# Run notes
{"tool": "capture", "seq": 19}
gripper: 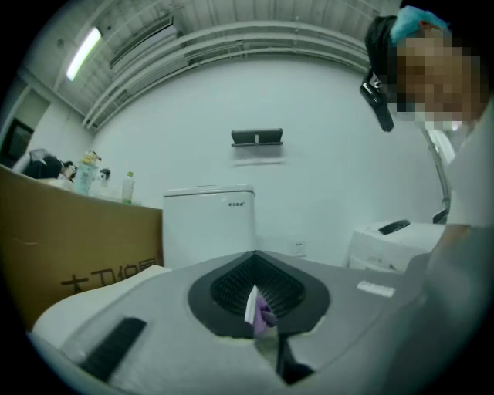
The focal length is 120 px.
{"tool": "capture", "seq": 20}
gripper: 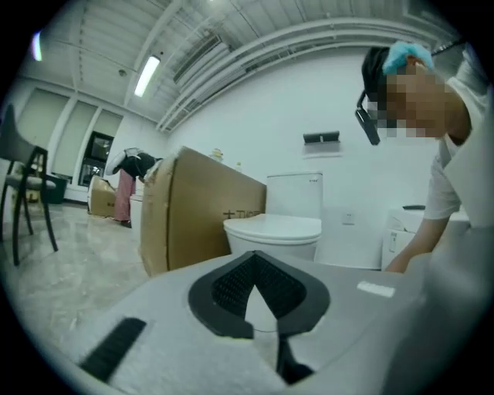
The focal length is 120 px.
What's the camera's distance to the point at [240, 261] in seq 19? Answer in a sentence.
The range from the camera to the point at [240, 261] in seq 19 is 88 mm.
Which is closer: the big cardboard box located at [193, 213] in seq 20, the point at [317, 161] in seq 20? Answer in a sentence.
Looking at the big cardboard box located at [193, 213] in seq 20 and the point at [317, 161] in seq 20, the camera sits closer to the big cardboard box located at [193, 213] in seq 20.
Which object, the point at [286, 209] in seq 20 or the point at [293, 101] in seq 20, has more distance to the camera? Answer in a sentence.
Comparing how far the point at [286, 209] in seq 20 and the point at [293, 101] in seq 20 are from the camera, the farther is the point at [293, 101] in seq 20.
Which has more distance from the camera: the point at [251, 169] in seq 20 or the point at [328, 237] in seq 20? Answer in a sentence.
Between the point at [328, 237] in seq 20 and the point at [251, 169] in seq 20, the more distant from the lens is the point at [251, 169] in seq 20.
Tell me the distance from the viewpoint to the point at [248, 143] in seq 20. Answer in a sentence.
The point at [248, 143] in seq 20 sits 1265 mm from the camera.
